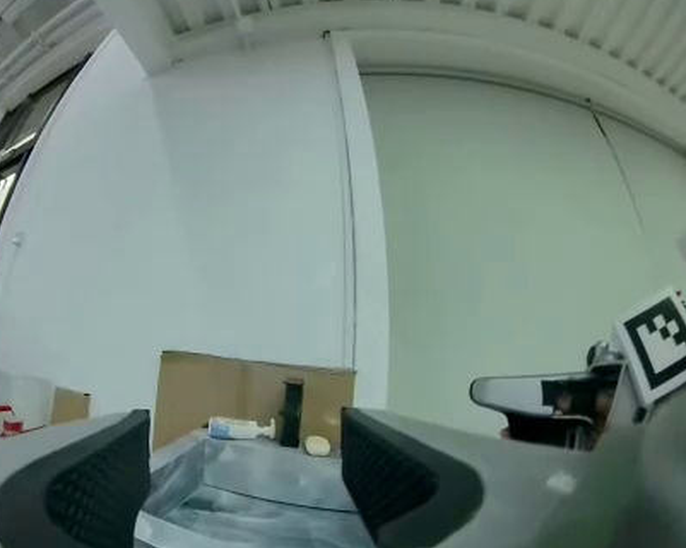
So how far away from us is the point seen at (238, 430) in this picture? ~0.525 metres
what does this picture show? a wide-angle view past two dark-padded gripper fingers toward a few small items in front of a piece of brown cardboard, with tall pale walls behind.
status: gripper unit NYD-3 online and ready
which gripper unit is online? the unit that's online is NYD-3.
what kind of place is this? it's an indoor space with tall, plain walls and a ribbed white ceiling.
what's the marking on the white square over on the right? a black and white blocky fiducial marker
the depth at the spot at (149, 103)? ~1.047 metres
